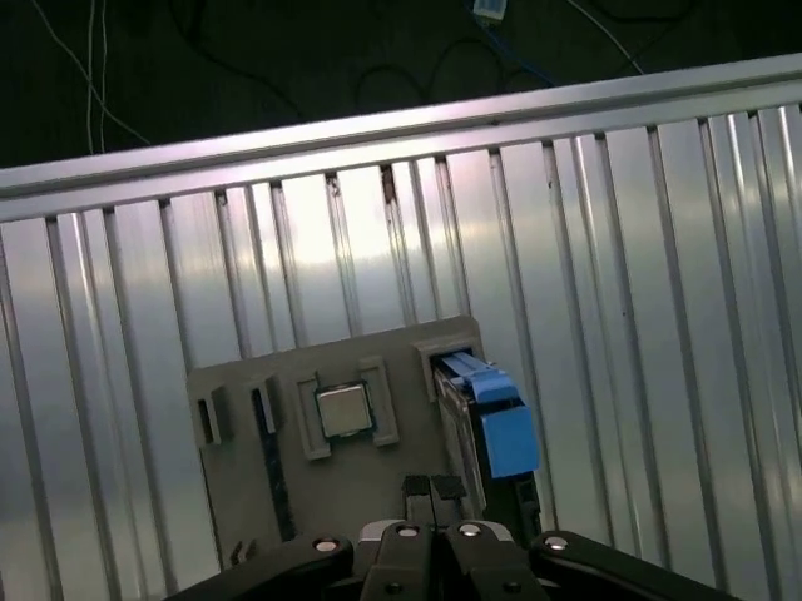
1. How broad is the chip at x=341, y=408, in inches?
1.3 inches
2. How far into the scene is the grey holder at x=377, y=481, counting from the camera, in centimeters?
35.0 centimeters
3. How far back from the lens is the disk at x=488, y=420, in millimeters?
200 millimeters
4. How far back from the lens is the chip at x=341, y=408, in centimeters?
33.6 centimeters
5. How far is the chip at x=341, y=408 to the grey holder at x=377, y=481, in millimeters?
61 millimeters
